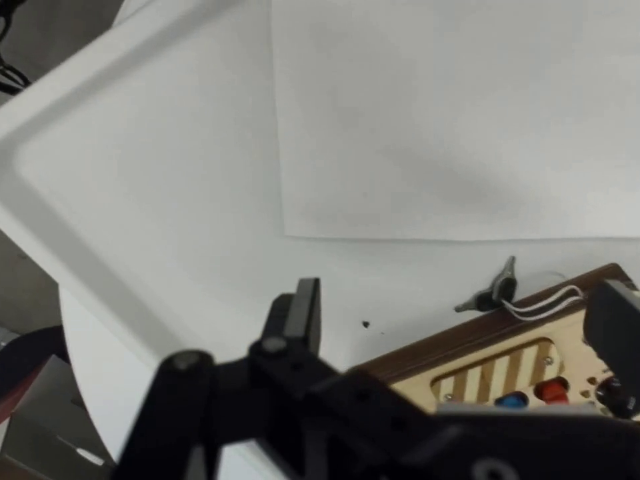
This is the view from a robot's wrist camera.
In this image, the depth of the point at x=533, y=368 is roughly 306mm.
The point at x=511, y=180 has a depth from the camera of 281mm.
From the viewpoint of this photo, the point at x=209, y=281 is 337mm away.
The estimated depth of the point at x=441, y=92 from the camera is 259mm.
From where the picture was taken, the point at x=112, y=110 is about 282mm away.
Looking through the camera, the point at x=336, y=204 is about 298mm away.
